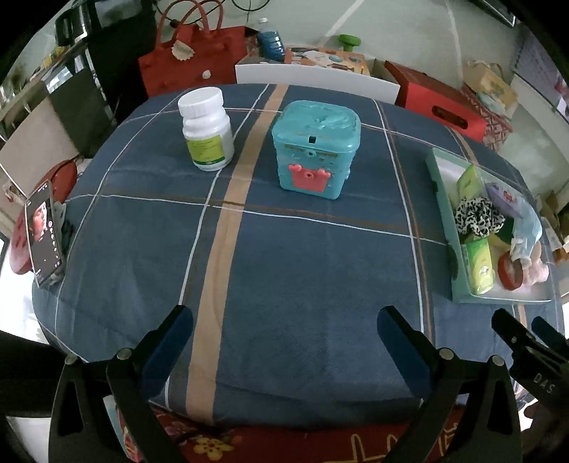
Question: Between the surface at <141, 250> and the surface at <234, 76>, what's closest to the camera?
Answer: surface at <141, 250>

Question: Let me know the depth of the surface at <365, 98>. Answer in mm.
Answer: 377

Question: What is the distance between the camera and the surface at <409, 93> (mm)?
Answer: 404

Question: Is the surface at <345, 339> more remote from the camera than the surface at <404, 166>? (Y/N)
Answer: N

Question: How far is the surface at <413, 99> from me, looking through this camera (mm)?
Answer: 413

